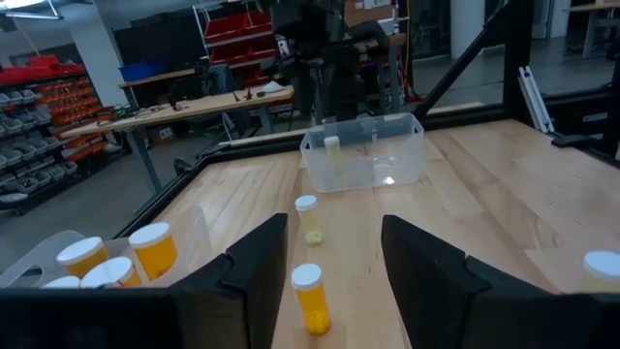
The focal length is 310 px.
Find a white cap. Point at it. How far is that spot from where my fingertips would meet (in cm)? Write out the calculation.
Where the fingertips would meet: at (341, 232), depth ≈ 11.0 cm
White cap: at (306, 277), depth ≈ 26.1 cm
Forward = object depth - fingertip depth = 26.1 - 11.0 = 15.1 cm
Right of the fingertips ≈ -1.5 cm
Down from the fingertips ≈ 6.5 cm
Straight-line distance = sqrt(forward^2 + right^2 + down^2) = sqrt(15.1^2 + (-1.5)^2 + 6.5^2) = 16.5 cm
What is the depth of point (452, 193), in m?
0.455
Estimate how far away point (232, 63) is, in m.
3.448
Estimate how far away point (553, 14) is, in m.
4.737
